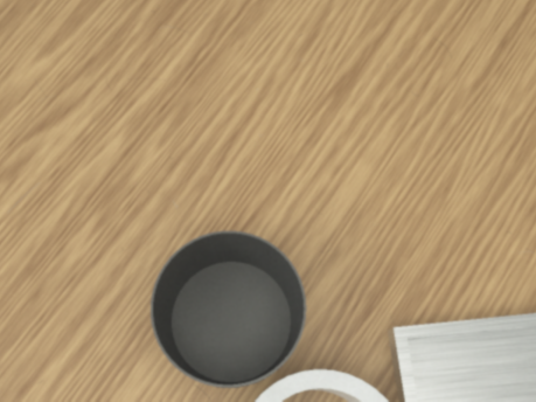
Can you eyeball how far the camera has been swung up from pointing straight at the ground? ~17°
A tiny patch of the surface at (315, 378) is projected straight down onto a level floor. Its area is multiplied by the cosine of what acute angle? ~0°
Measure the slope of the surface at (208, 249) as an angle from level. ~88°
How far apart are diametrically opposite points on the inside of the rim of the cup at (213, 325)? ~8.1 centimeters
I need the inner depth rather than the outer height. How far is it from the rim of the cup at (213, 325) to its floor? ~6.4 centimeters
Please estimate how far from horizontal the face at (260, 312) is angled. ~0°
